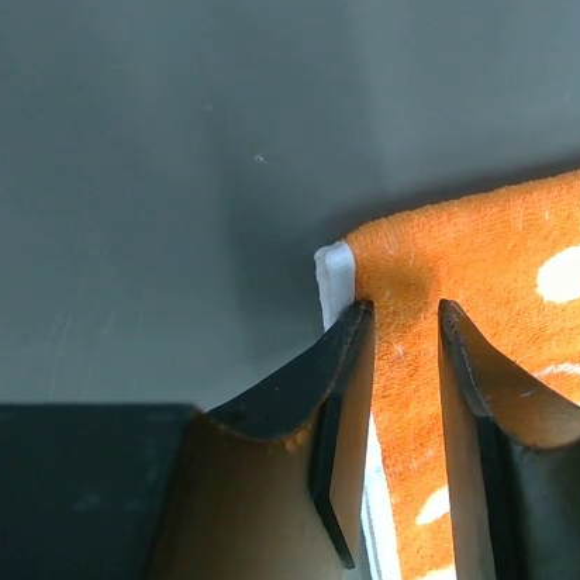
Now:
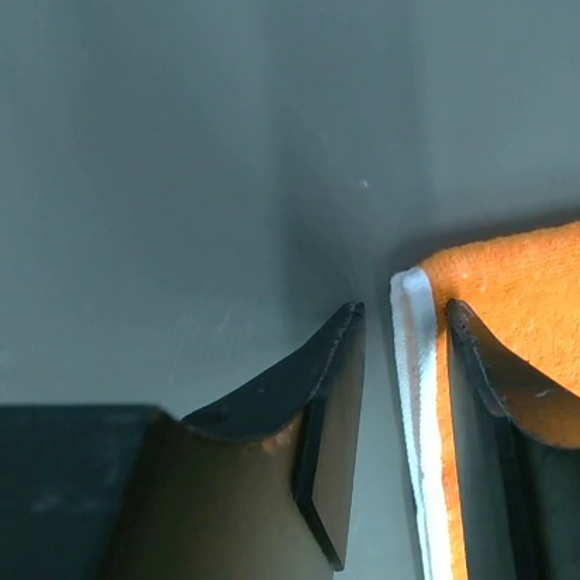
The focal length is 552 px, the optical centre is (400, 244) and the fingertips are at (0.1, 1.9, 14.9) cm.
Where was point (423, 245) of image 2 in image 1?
[349, 217]
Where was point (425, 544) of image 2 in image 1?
[369, 529]
